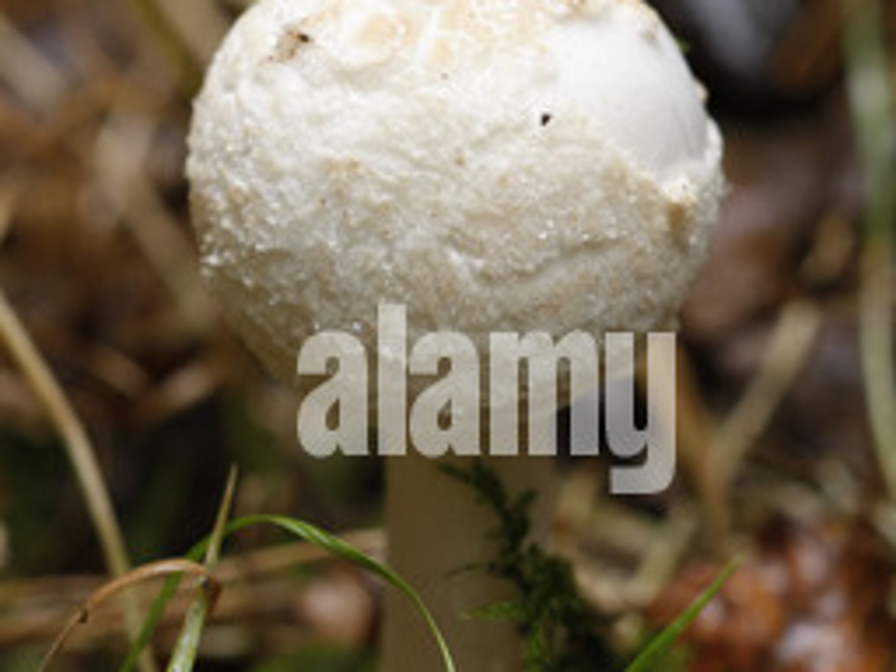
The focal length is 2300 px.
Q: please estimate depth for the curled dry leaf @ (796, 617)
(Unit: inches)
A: 10.2 in from the camera.
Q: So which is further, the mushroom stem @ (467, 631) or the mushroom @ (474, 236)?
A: The mushroom stem.
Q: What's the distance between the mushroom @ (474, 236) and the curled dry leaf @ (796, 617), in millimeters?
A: Estimated: 92 mm.
